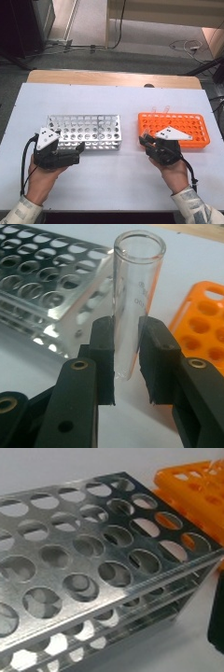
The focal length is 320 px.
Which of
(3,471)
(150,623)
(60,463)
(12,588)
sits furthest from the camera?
(60,463)

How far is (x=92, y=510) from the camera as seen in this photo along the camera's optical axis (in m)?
0.21

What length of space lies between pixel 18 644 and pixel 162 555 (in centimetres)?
10.5

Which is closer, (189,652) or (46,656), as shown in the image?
(46,656)

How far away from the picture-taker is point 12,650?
13.0cm

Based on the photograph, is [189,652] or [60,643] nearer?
[60,643]

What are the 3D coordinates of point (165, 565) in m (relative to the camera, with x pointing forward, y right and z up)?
(0.197, 0.029, -0.004)

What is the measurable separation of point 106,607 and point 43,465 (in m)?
0.28

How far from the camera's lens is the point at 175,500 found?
0.34 meters

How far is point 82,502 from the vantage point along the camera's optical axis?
0.22m

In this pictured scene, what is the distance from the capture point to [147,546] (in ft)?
0.67

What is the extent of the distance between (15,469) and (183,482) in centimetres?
18.1

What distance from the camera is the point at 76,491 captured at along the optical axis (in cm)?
23.3

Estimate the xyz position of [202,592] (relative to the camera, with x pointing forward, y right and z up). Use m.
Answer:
(0.307, 0.076, -0.029)

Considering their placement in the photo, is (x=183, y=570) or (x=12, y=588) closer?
(x=12, y=588)

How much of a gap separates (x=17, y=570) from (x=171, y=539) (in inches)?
4.07

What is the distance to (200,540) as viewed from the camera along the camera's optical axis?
0.23 meters

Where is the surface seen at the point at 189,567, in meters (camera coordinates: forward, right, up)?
(0.204, 0.043, -0.005)

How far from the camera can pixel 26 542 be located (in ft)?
0.57

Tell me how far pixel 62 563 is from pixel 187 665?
12.9 centimetres

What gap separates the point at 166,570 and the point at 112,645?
6.4 centimetres

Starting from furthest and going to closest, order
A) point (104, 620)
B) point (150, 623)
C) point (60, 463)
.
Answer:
point (60, 463) → point (150, 623) → point (104, 620)

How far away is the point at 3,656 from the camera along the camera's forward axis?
5.06 inches
